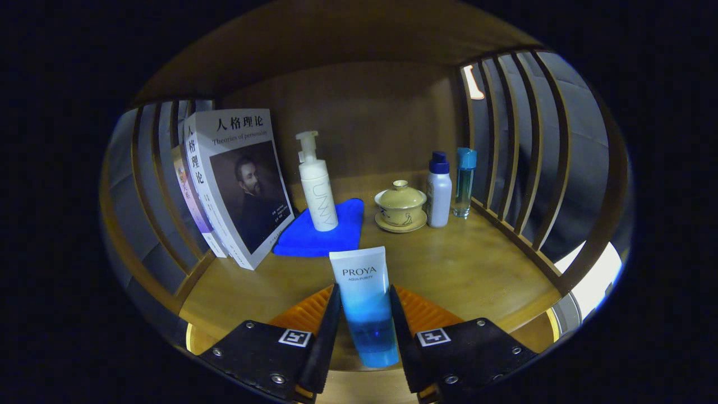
the saucer seen at (400, 229) distance to camera (inches):
11.1
depth reading for the folded blue cloth seen at (320, 243) (inches):
10.3
the wooden countertop seen at (465, 269) depth (from camera) (inches):
7.9
the white pump bottle seen at (317, 188) farther than the point at (286, 313) by (inches):
6.9
farthest of the blue cap seen at (439, 163) and the point at (372, 331):
blue cap seen at (439, 163)
